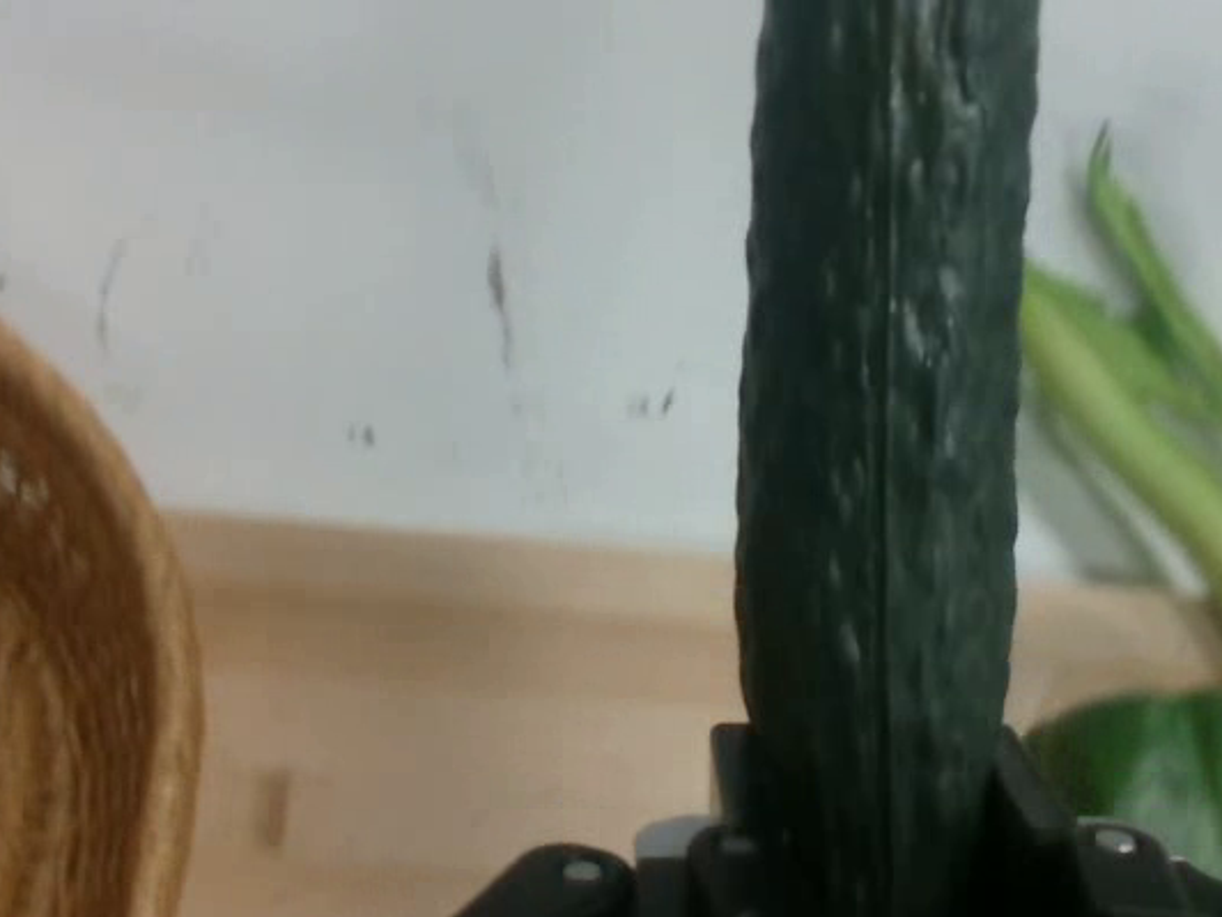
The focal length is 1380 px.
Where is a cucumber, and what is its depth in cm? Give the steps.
Location: (894, 113)
Edge pixels: (738, 495), (1013, 506)
Size in the image = sqrt((1013 - 738)^2 + (506 - 495)^2) = 275 px
Actual size ≈ 2.9 cm
Distance from the camera = focal length * actual size / size in the image = 1380 * 2.9 / 275 = 14.6 cm
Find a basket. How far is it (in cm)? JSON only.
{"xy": [51, 683], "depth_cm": 34.8}
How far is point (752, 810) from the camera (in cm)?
14.4
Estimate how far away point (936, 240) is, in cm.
13.8
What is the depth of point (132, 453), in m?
0.38
